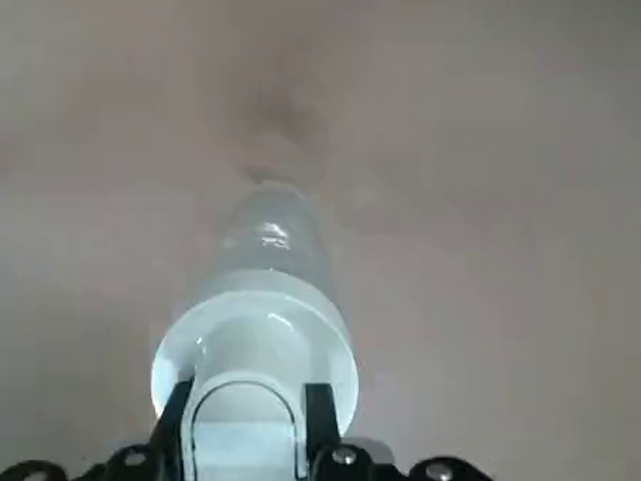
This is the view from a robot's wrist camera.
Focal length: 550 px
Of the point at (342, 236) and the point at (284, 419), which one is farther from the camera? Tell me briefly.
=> I'd go with the point at (342, 236).
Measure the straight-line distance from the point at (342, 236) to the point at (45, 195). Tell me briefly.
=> Roughly 238 mm in a straight line.
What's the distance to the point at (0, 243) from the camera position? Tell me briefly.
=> I'd say 431 mm.
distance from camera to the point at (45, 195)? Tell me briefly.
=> The point at (45, 195) sits about 421 mm away.
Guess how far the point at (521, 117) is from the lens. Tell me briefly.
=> Depth: 407 mm.
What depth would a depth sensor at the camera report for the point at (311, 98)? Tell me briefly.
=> 404 mm or so.
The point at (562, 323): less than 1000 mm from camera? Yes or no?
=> Yes.
